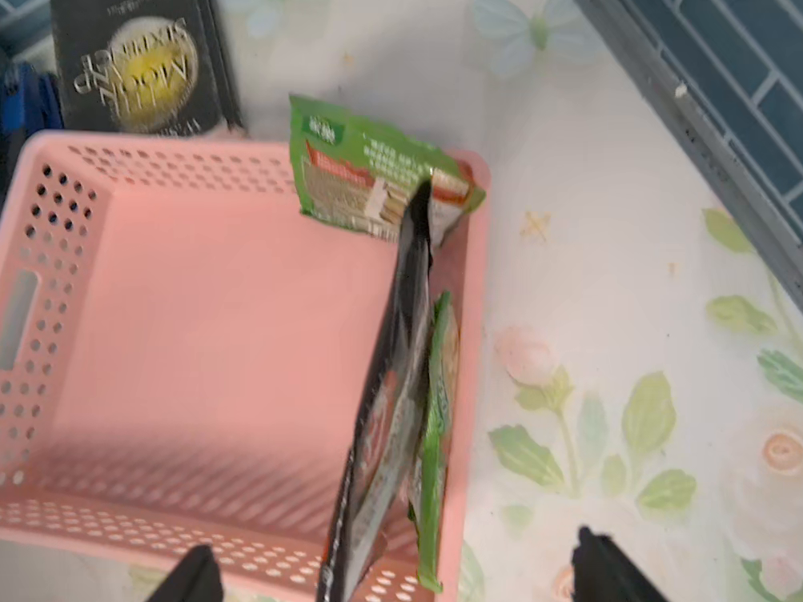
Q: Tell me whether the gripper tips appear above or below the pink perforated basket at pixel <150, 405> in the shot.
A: below
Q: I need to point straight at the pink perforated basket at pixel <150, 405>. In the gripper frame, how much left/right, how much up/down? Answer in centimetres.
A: left 18.6 and down 19.8
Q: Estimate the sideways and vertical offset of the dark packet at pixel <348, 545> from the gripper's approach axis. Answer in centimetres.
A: left 1.3 and down 7.2
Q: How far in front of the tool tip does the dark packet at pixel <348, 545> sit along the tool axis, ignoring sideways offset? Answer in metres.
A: 0.057
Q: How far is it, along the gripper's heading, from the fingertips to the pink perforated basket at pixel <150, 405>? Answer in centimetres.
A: 26.3
